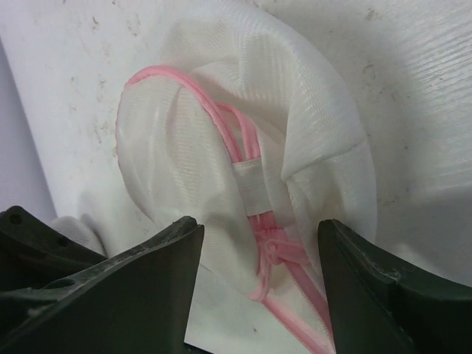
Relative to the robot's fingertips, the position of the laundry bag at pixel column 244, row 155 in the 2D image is higher.
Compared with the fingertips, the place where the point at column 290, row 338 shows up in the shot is lower.
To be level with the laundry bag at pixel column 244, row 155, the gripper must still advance 3.3 cm.
